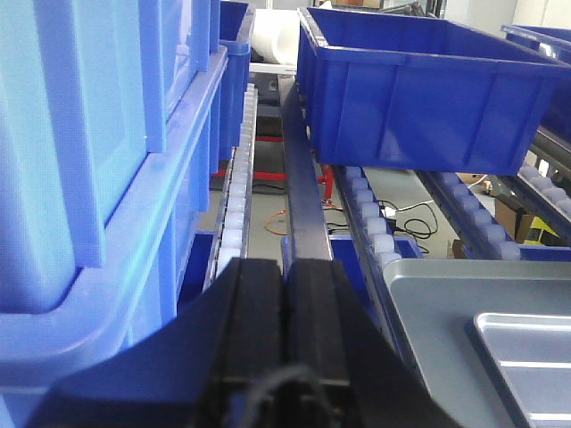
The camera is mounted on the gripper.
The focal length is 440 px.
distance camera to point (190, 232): 19.1 inches.
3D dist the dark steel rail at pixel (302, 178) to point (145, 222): 16.5 inches.
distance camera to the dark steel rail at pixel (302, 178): 24.0 inches.
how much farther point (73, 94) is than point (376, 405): 3.5 inches.
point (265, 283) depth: 4.1 inches.
